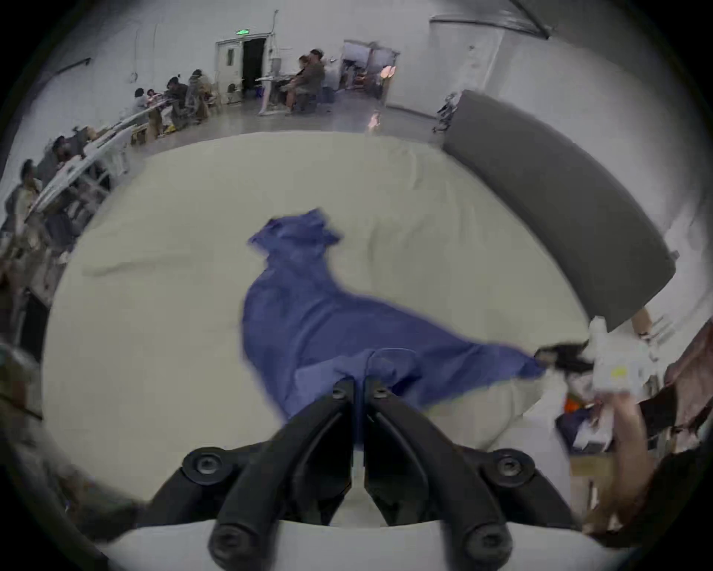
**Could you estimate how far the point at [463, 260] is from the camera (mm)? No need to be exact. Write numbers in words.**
five hundred eighteen millimetres

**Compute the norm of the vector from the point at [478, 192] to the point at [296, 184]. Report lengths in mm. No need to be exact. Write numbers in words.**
eight hundred sixteen millimetres

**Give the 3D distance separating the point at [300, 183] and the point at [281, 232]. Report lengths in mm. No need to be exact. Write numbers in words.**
two hundred fifty-one millimetres

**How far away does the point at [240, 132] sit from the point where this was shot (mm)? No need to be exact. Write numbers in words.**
two thousand one hundred eighty-four millimetres

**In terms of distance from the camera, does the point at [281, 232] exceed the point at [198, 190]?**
no

